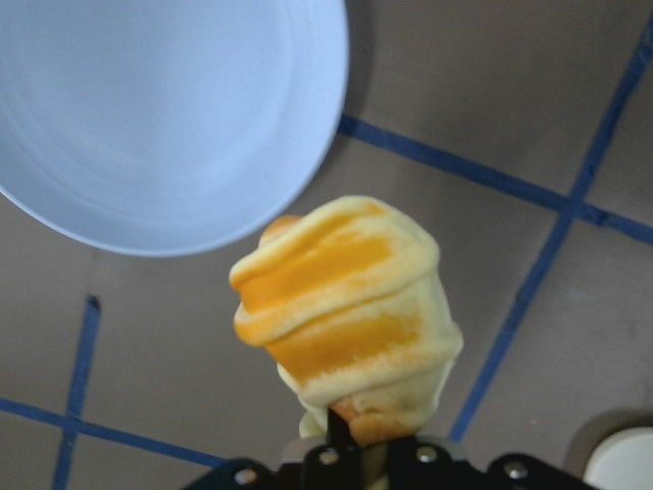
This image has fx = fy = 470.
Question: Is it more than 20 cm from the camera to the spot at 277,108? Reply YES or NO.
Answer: YES.

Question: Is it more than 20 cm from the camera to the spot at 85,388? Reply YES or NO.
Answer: YES.

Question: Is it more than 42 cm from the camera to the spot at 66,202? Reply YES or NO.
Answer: NO.

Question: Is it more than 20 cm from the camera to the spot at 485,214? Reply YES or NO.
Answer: YES.

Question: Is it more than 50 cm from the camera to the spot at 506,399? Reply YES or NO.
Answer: NO.

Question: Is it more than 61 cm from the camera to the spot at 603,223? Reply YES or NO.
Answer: NO.

